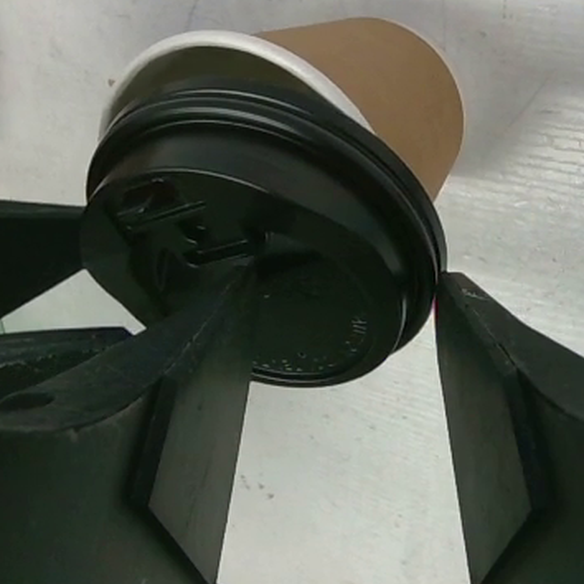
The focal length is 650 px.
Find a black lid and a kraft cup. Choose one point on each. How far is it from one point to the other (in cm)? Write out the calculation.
Black lid: at (215, 170), depth ≈ 12.4 cm
Kraft cup: at (380, 71), depth ≈ 17.0 cm
Gap across the image ≈ 4.3 cm
Depth gap = 17.0 - 12.4 = 4.6 cm
Total distance = sqrt(gap across the image^2 + depth gap^2) = sqrt(4.3^2 + 4.6^2) = 6.3 cm
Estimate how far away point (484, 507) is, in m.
0.096
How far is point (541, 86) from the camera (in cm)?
20.5
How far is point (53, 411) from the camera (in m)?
0.068
